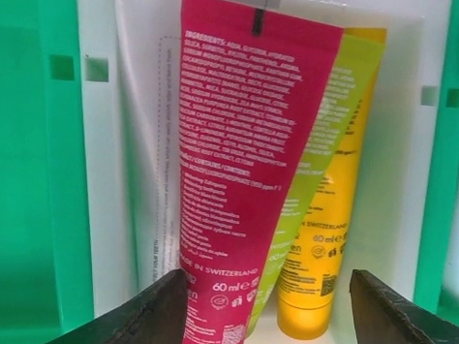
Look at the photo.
How far would the fingers have to move in a straight line to touch the red toothpaste tube?
[a] 7 cm
[b] 4 cm
[a] 7 cm
